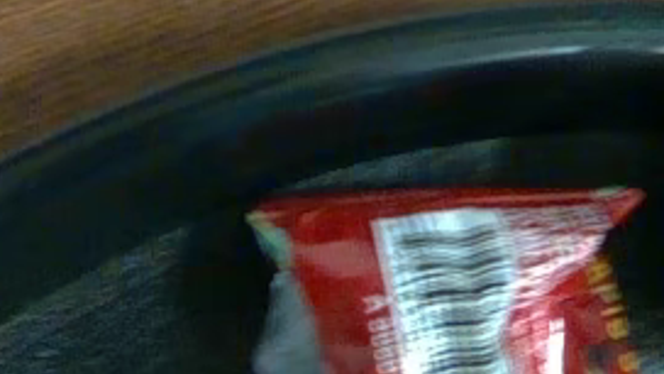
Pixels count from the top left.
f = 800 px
distant one of pixel (430, 355), pixel (648, 113) ... Pixel (648, 113)
distance pixel (513, 250) to pixel (645, 152) ... 3.8 cm
pixel (645, 152) depth from viewpoint ... 12.7 cm
pixel (513, 250) camera distance ... 10.6 cm
camera depth of pixel (10, 287) ... 11.0 cm
pixel (552, 292) observed depth ... 10.8 cm
Distance (pixel (10, 287), pixel (648, 113)) ... 9.7 cm
